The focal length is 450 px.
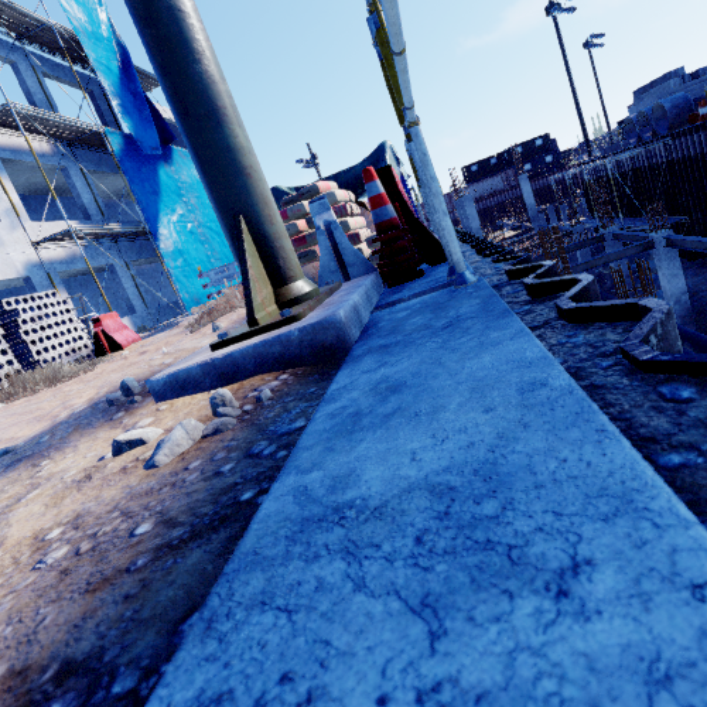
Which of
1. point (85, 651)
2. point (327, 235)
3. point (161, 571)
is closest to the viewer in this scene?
point (85, 651)

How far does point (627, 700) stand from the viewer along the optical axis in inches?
13.3

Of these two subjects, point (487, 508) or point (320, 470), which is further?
point (320, 470)

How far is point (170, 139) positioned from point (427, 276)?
22.7 m

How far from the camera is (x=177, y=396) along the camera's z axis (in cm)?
215

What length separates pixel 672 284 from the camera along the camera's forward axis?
53.6 feet

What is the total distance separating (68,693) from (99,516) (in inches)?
23.8

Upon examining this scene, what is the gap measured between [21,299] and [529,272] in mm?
11074

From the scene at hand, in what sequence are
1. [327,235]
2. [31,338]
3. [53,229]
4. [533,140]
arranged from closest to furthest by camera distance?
[327,235] < [31,338] < [53,229] < [533,140]

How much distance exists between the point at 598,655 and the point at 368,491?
0.42 m

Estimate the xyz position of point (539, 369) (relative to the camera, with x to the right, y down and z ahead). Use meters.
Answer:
(0.39, 0.03, 0.93)

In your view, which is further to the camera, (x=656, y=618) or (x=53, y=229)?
(x=53, y=229)

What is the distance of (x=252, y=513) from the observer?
89cm

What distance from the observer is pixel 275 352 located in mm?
2011

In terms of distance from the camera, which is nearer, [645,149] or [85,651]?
[85,651]

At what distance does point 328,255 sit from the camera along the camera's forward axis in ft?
12.3

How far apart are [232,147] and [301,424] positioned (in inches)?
69.9

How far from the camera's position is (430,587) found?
1.68 ft

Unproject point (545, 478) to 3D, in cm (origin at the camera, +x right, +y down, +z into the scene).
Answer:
(26, 17, 60)

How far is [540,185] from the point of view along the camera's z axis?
5573 centimetres

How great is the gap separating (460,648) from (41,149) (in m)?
21.8

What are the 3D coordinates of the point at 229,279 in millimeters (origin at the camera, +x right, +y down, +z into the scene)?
(-4209, -2610, 15745)

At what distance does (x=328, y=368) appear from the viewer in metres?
1.88
